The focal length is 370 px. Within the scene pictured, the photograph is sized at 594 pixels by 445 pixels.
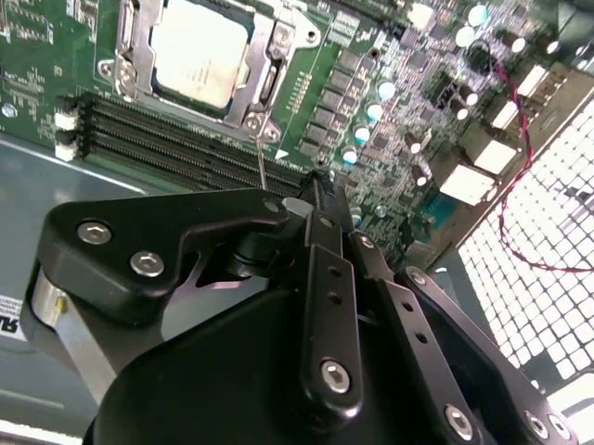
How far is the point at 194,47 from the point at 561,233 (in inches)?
7.20

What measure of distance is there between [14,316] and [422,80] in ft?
0.710

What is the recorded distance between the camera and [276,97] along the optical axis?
0.643 feet

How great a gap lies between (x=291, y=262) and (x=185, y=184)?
15.1cm

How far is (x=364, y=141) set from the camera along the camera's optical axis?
0.202 meters

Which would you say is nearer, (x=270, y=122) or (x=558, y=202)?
(x=558, y=202)

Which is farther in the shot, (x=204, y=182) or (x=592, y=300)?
(x=204, y=182)

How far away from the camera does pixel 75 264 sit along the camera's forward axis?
0.068 m

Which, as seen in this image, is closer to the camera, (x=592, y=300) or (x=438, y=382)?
(x=438, y=382)

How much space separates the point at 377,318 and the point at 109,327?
6.2 centimetres

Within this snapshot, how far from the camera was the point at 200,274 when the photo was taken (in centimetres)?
10.4

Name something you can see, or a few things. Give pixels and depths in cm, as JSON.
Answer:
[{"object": "cpu", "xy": [200, 51], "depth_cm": 18.0}, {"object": "thin metal rod", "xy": [262, 167], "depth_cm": 22.1}]

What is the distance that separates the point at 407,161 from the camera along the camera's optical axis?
217 millimetres

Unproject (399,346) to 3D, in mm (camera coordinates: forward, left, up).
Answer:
(81, -23, -28)

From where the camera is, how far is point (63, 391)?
5.35 inches

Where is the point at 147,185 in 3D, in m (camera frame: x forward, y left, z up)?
(0.236, 0.096, 0.022)

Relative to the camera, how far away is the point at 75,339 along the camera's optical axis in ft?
0.237

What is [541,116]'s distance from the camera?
17.6cm
